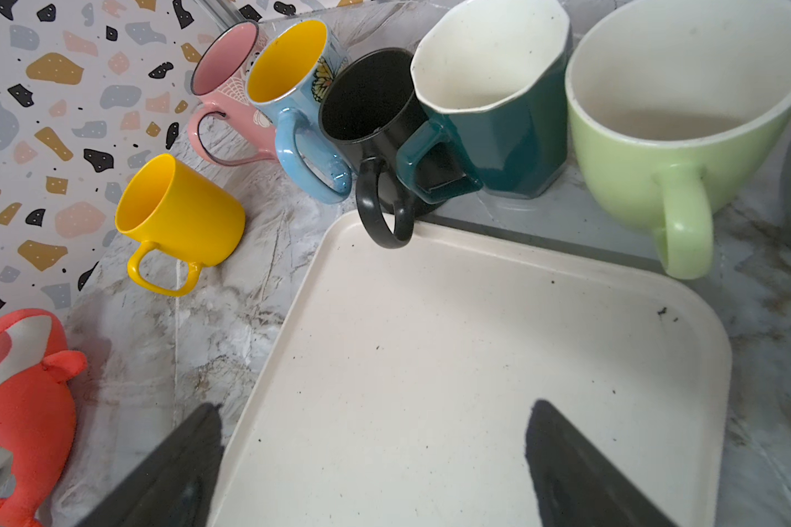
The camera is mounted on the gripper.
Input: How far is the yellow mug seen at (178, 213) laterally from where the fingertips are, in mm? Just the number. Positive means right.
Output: -177
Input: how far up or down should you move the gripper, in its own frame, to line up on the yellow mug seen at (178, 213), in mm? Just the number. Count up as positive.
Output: -71
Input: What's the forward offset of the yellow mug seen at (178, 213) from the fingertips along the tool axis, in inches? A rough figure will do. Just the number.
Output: 10
